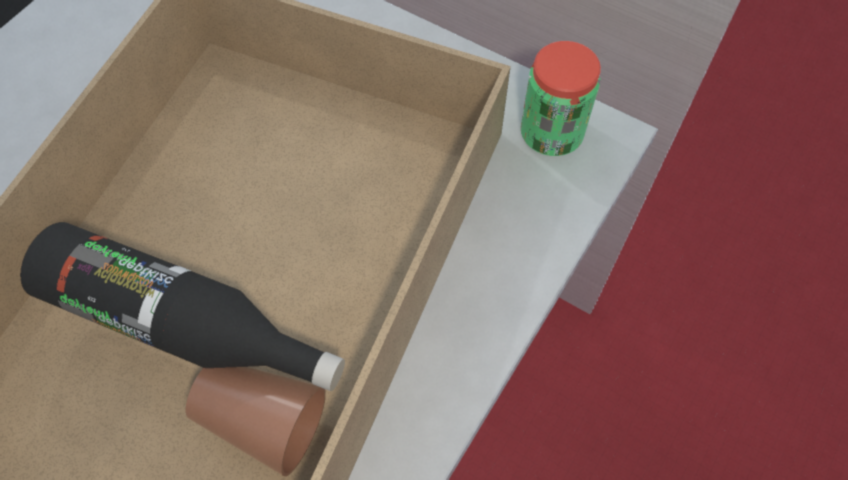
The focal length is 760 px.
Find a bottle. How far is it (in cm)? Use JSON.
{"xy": [164, 305], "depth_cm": 65.8}
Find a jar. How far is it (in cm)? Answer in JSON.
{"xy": [560, 97], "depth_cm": 79.3}
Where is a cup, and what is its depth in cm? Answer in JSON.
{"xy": [258, 413], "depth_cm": 66.3}
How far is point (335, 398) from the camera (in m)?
0.751
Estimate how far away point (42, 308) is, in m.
0.800
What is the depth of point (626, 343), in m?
1.690
